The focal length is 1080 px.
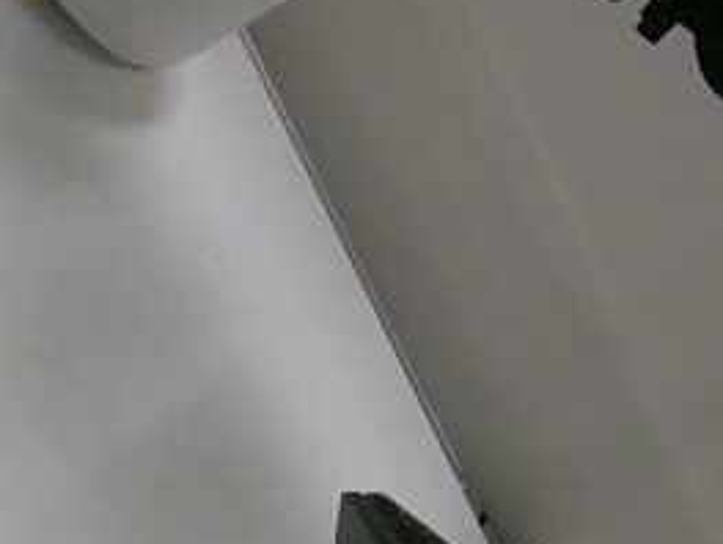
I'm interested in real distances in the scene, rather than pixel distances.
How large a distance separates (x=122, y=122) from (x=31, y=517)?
9.85 inches

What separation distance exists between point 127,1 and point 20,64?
62 millimetres

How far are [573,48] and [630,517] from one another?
0.341 m

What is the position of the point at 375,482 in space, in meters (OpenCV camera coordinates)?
(0.008, 0.127, 0.653)

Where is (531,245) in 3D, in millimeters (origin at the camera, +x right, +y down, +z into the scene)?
(119, -17, 806)

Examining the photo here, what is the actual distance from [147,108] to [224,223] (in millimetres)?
78

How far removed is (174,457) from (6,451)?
10.9 cm

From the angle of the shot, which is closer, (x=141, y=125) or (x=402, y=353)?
(x=141, y=125)

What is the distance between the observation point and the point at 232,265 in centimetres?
61.0

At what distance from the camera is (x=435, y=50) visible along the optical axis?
0.799m

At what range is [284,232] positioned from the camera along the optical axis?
0.690 metres

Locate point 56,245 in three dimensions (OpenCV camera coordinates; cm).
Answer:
(-13.5, -1.2, 46.7)

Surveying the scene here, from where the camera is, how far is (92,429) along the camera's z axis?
43.5 cm

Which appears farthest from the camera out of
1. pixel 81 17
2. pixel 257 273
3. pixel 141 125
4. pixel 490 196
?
pixel 490 196

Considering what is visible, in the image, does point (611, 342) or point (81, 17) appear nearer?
point (81, 17)

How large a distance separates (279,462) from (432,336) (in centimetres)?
30.3

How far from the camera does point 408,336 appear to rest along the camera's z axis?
0.850m

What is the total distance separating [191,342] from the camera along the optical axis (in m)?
0.535

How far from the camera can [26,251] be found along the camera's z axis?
44.5cm

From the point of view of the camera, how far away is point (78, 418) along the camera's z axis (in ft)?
1.411

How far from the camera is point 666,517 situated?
81.8 centimetres

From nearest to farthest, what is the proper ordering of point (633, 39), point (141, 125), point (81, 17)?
point (81, 17), point (141, 125), point (633, 39)

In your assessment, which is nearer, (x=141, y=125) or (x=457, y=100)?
(x=141, y=125)
